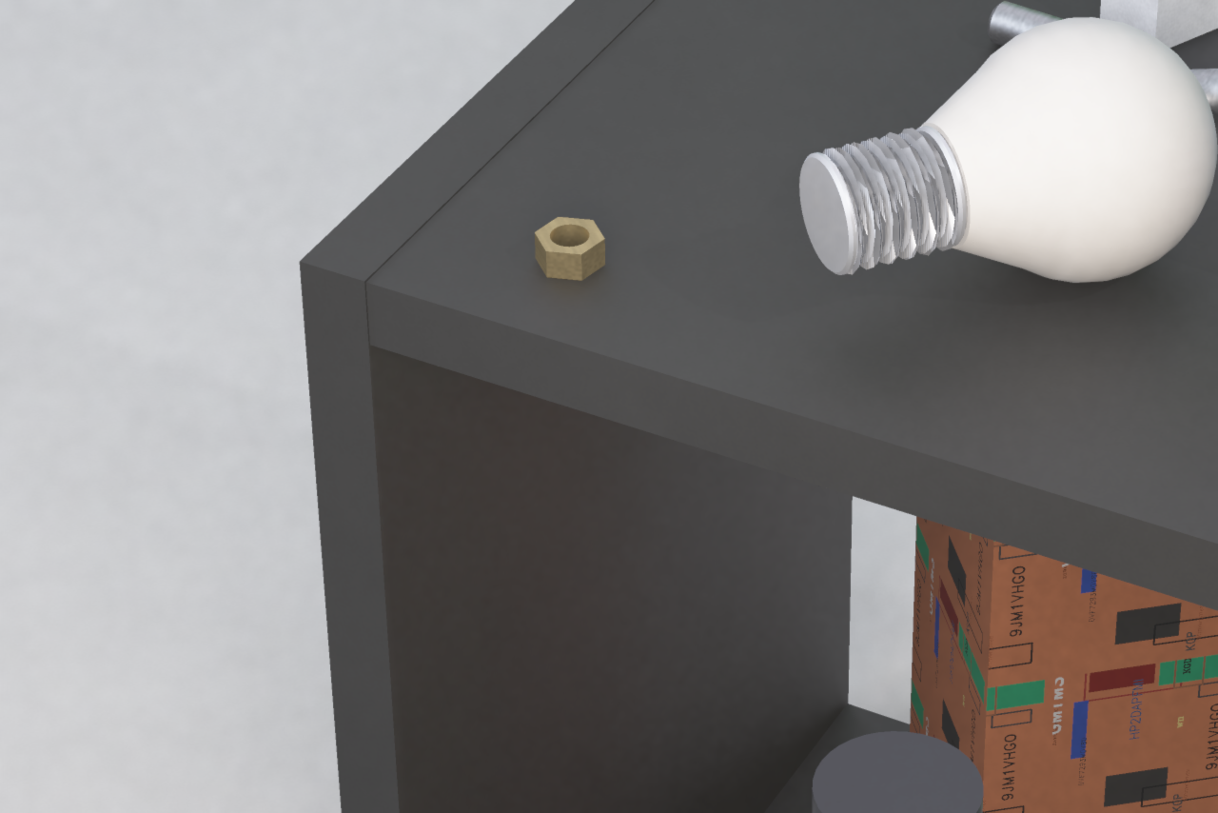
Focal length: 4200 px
[INFO] distance camera to the bulb at (1031, 163): 83.0 cm
[INFO] the nut at (570, 248) camera range: 86.5 cm
[INFO] viewer distance to the spot at (497, 749): 99.5 cm
[INFO] front-most of the spot at (596, 646), the spot at (1080, 469): The spot at (1080, 469)
[INFO] real distance the nut at (570, 248) to the bulb at (1031, 163): 9.9 cm
